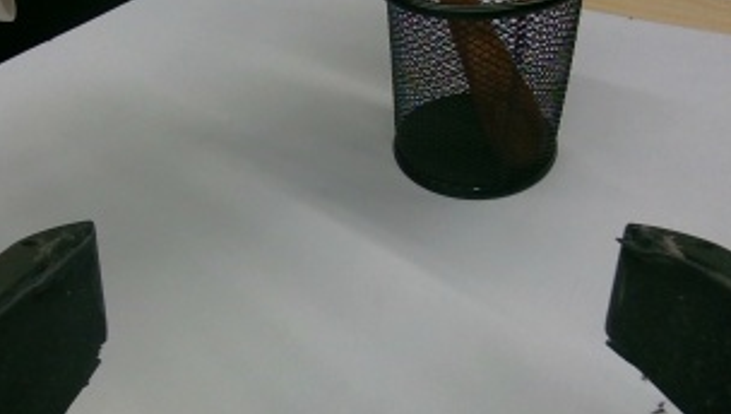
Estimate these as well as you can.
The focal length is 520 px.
Of point (51,164) and point (121,56), the more remote from the camera is point (121,56).
Of point (155,395) and point (450,123), the more remote from the camera is point (450,123).
Of point (212,104) and point (119,287), the more remote from the camera is point (212,104).
The camera depth at point (111,304) is 23.0 centimeters.
